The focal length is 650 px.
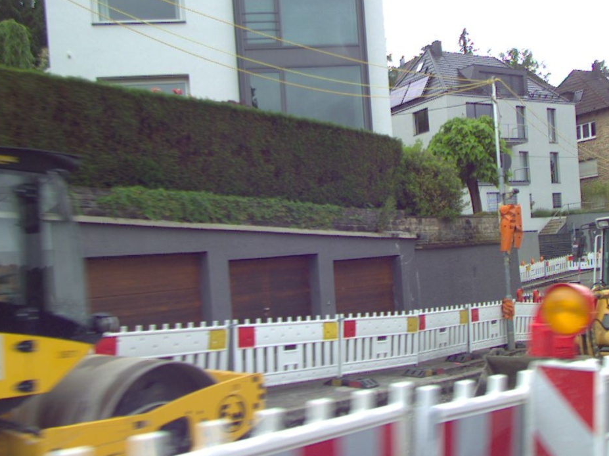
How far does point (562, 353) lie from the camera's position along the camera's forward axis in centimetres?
781

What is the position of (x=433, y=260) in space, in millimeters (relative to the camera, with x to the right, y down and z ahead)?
(3043, 748, 15330)

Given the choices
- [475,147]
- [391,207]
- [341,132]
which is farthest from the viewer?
[475,147]

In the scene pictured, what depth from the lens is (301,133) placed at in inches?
512

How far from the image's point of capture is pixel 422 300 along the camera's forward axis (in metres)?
14.9

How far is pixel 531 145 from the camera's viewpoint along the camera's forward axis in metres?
47.3

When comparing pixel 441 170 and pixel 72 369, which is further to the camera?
pixel 441 170

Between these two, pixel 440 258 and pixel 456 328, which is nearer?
pixel 456 328

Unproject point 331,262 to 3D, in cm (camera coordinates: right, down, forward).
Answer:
(54, 67, 1284)

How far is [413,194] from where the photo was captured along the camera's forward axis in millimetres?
15948

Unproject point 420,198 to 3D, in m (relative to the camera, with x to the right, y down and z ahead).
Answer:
(2.86, -0.68, 16.07)

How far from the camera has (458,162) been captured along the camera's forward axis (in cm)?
1785

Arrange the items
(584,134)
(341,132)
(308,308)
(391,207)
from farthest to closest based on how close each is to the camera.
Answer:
1. (584,134)
2. (391,207)
3. (341,132)
4. (308,308)

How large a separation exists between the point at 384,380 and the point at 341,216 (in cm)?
404

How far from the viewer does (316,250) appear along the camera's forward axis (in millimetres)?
12638

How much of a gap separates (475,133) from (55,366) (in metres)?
14.8

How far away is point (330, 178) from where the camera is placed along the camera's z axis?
44.8 feet

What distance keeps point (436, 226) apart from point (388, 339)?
512cm

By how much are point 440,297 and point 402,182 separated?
279 cm

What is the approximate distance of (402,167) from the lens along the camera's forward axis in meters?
15.6

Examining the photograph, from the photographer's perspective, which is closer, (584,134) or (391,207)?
(391,207)

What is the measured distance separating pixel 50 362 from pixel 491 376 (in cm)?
594

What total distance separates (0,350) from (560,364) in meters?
6.41
